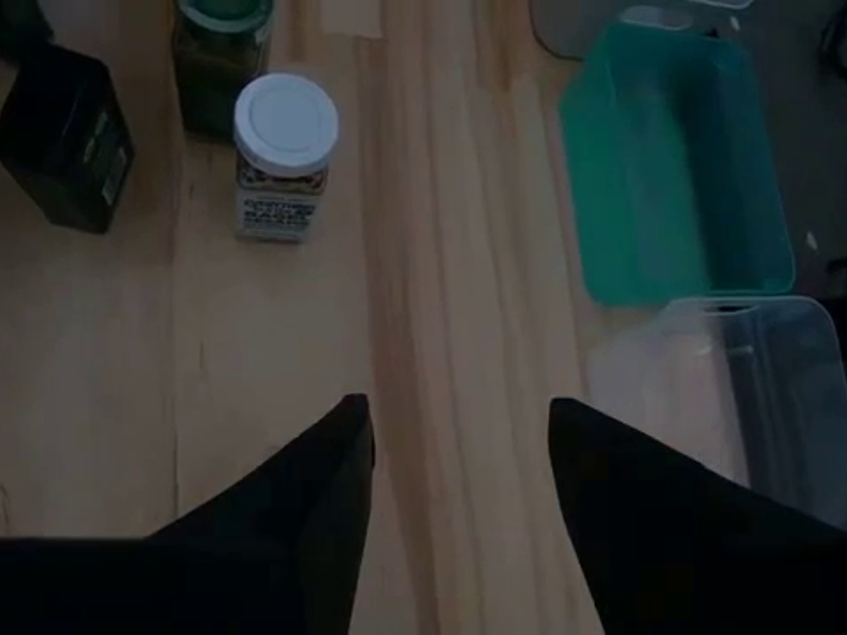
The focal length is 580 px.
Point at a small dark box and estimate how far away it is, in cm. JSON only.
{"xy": [60, 134], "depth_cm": 24.2}
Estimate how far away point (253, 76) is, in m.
0.28
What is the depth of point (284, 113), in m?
0.25
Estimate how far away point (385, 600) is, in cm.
32.4
